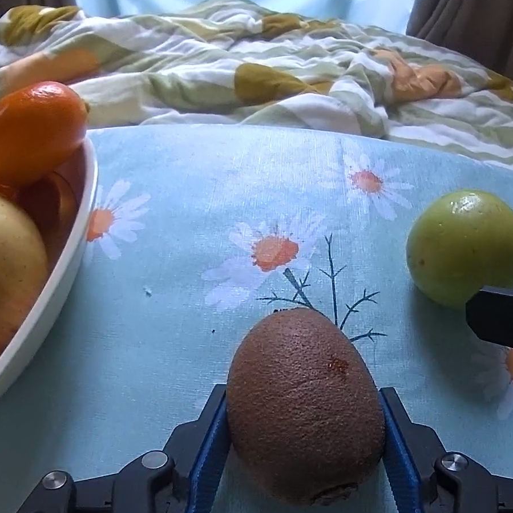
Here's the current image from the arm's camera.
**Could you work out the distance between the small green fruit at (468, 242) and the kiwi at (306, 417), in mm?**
roughly 89 millimetres

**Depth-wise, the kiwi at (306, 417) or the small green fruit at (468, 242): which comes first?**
The kiwi is in front.

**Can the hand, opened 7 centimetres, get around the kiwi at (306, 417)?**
Yes.

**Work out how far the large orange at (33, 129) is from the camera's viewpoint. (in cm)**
Roughly 10.0 centimetres.

